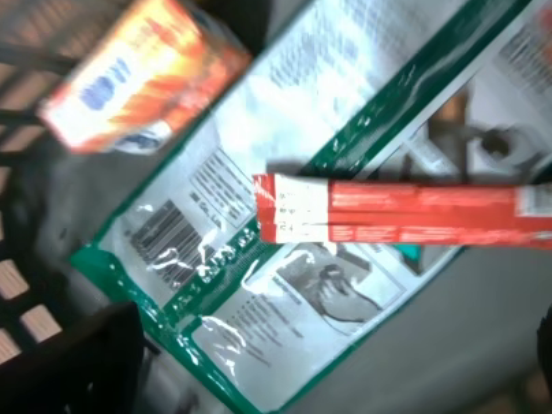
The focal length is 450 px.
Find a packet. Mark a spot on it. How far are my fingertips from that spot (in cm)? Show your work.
Where the fingertips would meet: pixel (331, 325), depth ≈ 9.5 cm
Packet: pixel (167, 59), depth ≈ 16.9 cm
Forward = object depth − fingertip depth = 16.9 − 9.5 = 7.4 cm
Right of the fingertips ≈ -6.3 cm
Down from the fingertips ≈ -7.5 cm
Distance = √(forward² + right² + down²) = √(7.4² + (-6.3)² + (-7.5)²) = 12.3 cm
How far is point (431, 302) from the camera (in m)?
0.222
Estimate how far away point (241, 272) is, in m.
0.224
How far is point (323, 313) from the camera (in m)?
0.224
